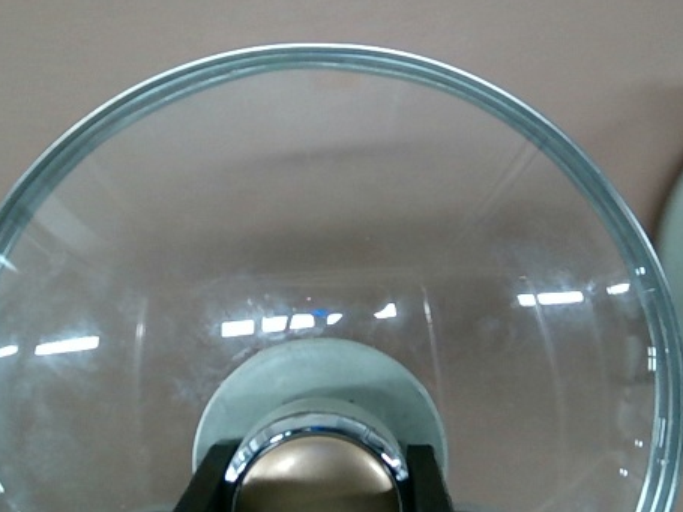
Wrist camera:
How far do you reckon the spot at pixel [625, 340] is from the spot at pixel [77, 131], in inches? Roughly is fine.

8 inches

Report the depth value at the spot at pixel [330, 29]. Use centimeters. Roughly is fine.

38 centimeters

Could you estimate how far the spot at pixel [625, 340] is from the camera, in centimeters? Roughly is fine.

20 centimeters

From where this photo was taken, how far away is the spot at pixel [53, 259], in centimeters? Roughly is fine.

21 centimeters

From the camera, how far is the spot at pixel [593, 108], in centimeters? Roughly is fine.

39 centimeters

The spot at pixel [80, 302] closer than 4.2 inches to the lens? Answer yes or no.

no

